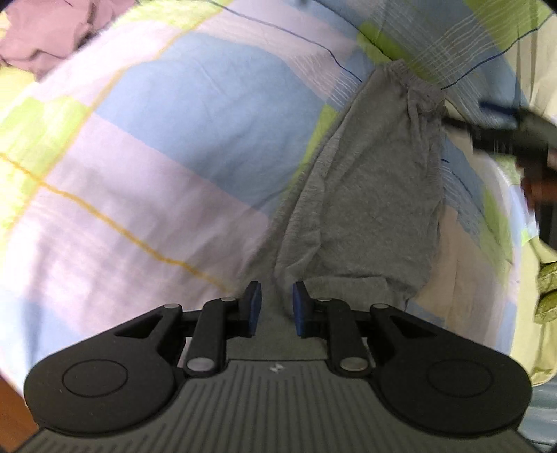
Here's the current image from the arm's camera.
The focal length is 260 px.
- Say the depth of the spot at pixel (467, 209).
- 282 mm.
- how far the grey garment seen at (376, 194) from the checked bedsheet seen at (167, 146)
- approx 167 mm
- what's the real distance the spot at pixel (361, 67) to the spot at pixel (193, 156)
- That's roughly 230 mm.
- Length of the straight line joining the spot at pixel (342, 265) and the spot at pixel (406, 258)?
- ~69 mm
- Judging from the image, how far is the spot at pixel (467, 209) from the spot at pixel (221, 100)?
- Looks like 324 mm.
- At what distance from the camera does the grey garment seen at (376, 194) appear?
- 209 mm, roughly.
- How far away does the checked bedsheet seen at (167, 146) sit from the point where this was shot?
- I'd estimate 150 mm.
